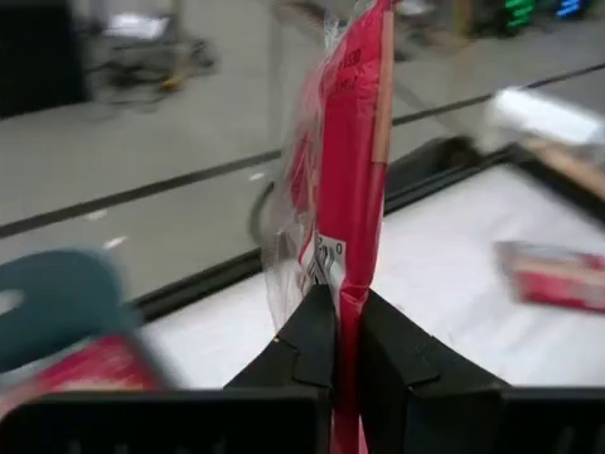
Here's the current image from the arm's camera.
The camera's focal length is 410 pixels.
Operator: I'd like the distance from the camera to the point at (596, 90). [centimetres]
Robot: 336.4 cm
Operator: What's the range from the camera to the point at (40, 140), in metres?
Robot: 1.823 m
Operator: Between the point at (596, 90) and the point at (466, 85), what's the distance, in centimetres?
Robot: 120.3 cm
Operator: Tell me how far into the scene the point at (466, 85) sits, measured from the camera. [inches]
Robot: 124.3 in
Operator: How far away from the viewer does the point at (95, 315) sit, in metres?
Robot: 0.313 m
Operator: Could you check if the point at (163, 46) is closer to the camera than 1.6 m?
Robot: no
